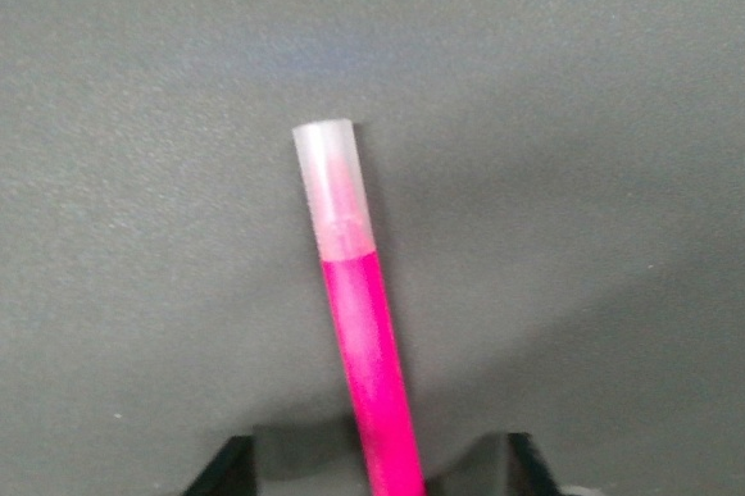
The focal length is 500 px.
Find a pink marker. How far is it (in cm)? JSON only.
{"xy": [326, 145], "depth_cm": 13.0}
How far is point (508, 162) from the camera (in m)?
0.144
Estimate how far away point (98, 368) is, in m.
0.151
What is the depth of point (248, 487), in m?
0.147
